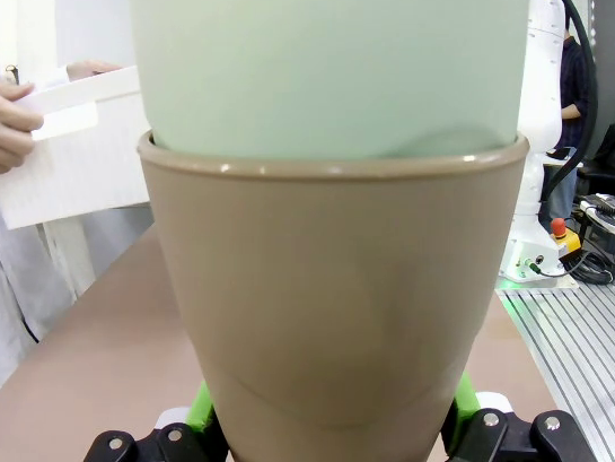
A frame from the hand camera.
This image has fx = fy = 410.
Q1. Identify the one closer to the camera: the spot at pixel <33, 286> or the mint cup located at <331, 57>.
A1. mint cup located at <331, 57>

Q2. Please tell me the depth of the tan cup located at <331, 325> as seen from the camera. I need it in centimeters. No need to be exact. Just the number.
A2. 6

Q3. Is the separation between the spot at pixel <480, 140> and the camera under 10 cm? True or false?
A3. true

Q4. Is the gap between the camera and the spot at pixel <203, 191> smaller than 9 cm? True or false?
A4. true

Q5. Distance of the mint cup located at <331, 57> relative to the tan cup located at <331, 325>? I need it in centimeters. No need to be exact. Just the number.
A5. 4

Q6. how much farther is the spot at pixel <120, 389> compared to the spot at pixel <403, 331>
I need it in centimeters. No need to be exact. Just the number.
A6. 31

